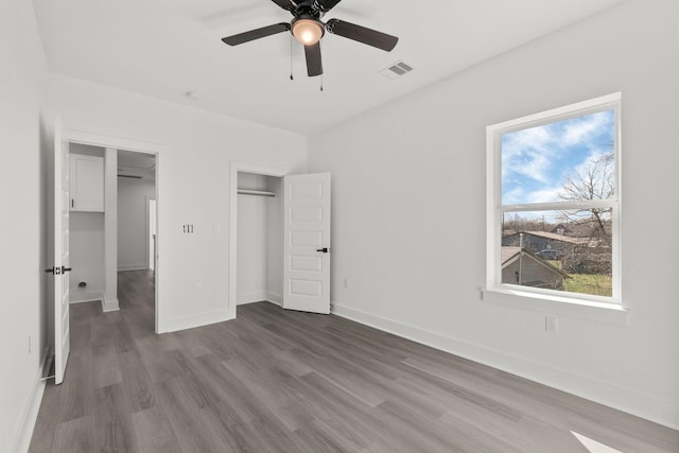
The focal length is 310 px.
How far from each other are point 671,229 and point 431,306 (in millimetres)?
1976

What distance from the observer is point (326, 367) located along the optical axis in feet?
9.29

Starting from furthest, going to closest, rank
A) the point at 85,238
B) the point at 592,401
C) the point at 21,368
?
the point at 85,238
the point at 592,401
the point at 21,368

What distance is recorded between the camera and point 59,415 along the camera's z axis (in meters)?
2.09

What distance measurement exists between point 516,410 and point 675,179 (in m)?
1.85

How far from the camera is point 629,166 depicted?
2.16 m

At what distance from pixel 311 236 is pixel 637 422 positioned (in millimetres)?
3750

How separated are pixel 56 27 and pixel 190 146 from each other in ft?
5.54

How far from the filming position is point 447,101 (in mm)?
3213

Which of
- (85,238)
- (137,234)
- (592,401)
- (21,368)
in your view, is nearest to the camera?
(21,368)

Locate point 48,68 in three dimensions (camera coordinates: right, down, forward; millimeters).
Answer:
(-2814, -1527, 2967)

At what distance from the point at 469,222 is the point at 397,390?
1.70m

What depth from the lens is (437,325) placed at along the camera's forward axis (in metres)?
3.30

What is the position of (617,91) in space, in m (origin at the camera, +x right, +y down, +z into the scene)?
(1.99, -0.96, 2.20)

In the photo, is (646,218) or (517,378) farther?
(517,378)

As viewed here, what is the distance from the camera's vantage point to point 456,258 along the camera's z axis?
3139 millimetres

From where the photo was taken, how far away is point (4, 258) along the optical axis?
60.7 inches

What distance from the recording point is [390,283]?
3.81 m

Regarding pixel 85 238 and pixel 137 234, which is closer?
pixel 85 238

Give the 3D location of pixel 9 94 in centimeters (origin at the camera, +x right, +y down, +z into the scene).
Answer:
(-176, -70, 163)

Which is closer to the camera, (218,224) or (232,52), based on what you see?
(232,52)

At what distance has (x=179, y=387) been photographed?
8.09 ft

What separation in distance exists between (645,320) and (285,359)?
9.31ft
